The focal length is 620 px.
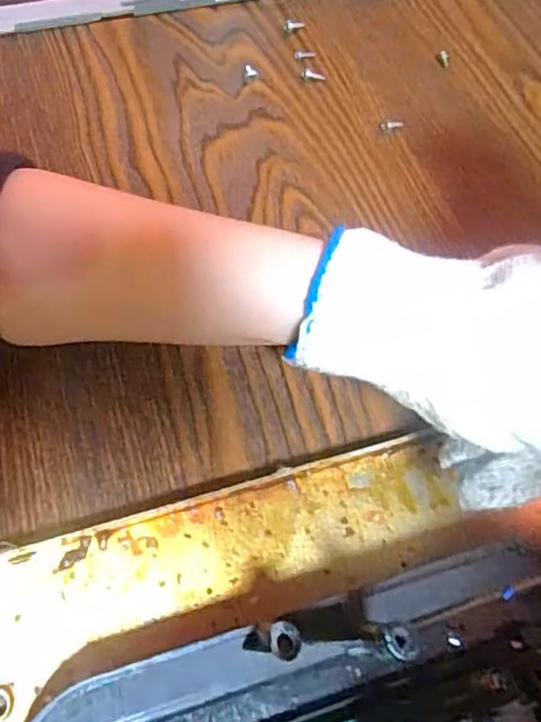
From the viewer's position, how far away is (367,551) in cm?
26.2

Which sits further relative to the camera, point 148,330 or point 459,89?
point 459,89

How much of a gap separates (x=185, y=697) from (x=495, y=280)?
6.34 inches

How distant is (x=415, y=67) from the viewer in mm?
363

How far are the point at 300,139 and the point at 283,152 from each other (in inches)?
0.56

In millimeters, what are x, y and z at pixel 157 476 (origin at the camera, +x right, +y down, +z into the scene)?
(-48, 44, 258)

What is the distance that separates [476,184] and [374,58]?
10.0 cm

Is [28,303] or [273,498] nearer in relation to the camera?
[28,303]

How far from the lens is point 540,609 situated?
0.267 m

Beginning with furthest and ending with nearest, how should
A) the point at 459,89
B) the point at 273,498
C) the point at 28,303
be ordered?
1. the point at 459,89
2. the point at 273,498
3. the point at 28,303

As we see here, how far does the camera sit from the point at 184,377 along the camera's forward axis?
275 millimetres

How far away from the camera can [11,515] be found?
0.794 feet

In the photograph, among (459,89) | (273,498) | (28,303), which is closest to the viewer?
(28,303)

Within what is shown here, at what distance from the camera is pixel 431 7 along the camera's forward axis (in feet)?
1.263

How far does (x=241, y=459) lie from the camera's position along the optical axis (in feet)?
0.874

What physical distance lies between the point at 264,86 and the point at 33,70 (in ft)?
0.449

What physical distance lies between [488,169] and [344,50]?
110 mm

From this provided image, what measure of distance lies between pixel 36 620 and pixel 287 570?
92mm

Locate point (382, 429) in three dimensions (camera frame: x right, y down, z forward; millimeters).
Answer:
(44, 25, 283)

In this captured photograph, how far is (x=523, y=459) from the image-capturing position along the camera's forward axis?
226mm

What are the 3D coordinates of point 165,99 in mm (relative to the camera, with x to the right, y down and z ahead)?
(-60, -151, 330)

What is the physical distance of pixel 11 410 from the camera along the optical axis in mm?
252

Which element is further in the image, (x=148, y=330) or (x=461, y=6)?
(x=461, y=6)
